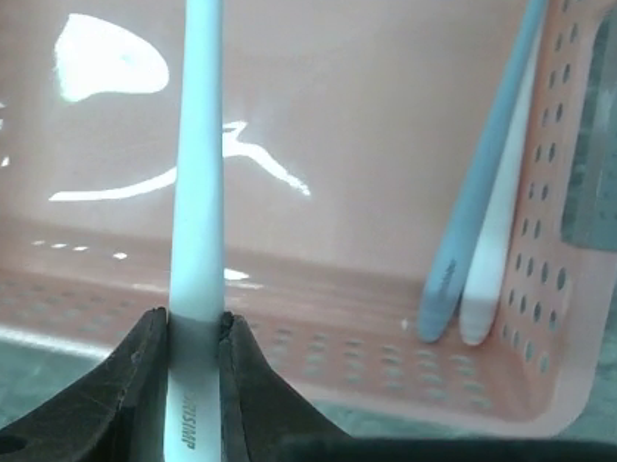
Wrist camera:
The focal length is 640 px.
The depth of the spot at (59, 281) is 307 mm.
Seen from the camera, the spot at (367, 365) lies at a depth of 256 mm.
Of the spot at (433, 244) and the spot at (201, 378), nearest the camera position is the spot at (201, 378).
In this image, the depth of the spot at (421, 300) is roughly 294 mm.
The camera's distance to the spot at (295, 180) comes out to 299 mm.
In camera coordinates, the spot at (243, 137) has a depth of 300 mm.
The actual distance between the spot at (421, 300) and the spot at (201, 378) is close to 172 mm.
